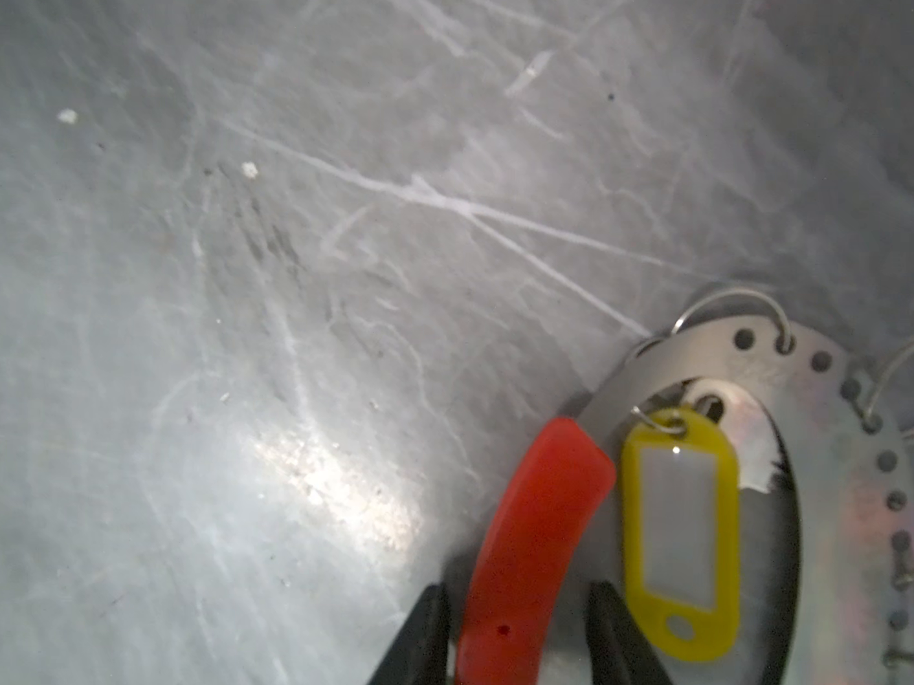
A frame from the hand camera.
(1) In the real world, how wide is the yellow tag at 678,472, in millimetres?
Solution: 23 mm
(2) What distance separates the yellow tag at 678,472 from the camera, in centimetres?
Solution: 8.9 cm
